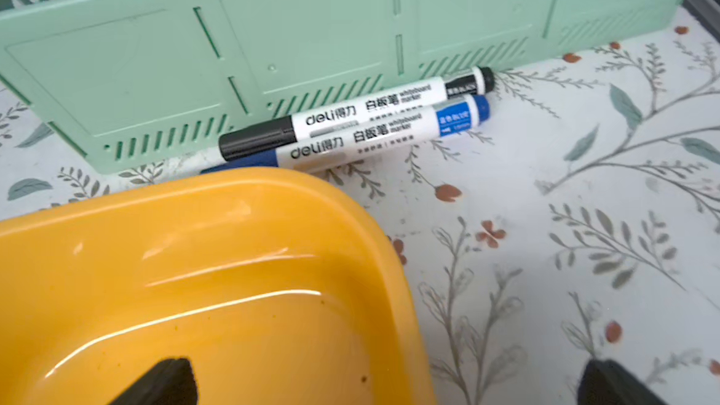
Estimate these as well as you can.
### how far do my fingers have to go to hit the mint-green book organiser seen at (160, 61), each way
Answer in a sentence.
It needs 4.0 inches to the left, 1.5 inches up and 4.4 inches forward.

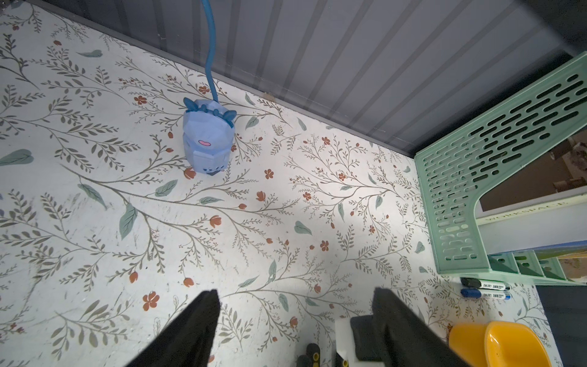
### how far do my fingers have to go to hit the blue animal-shaped gadget seen at (208, 125), each way
Answer in a sentence.
It needs 3.6 inches to the left, 1.6 inches up and 6.4 inches forward.

